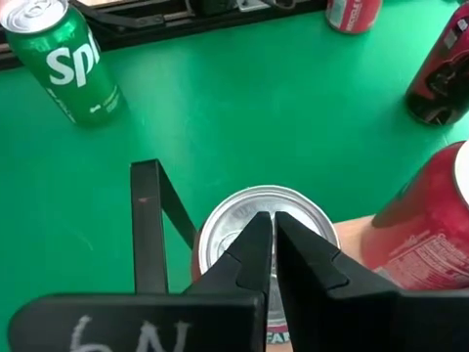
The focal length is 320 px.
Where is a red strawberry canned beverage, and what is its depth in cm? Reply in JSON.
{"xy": [261, 198], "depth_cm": 13.3}
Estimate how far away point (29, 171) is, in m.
0.327
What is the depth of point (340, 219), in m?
0.299
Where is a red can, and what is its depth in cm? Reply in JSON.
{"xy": [345, 19], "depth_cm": 39.5}
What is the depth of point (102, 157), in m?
0.334
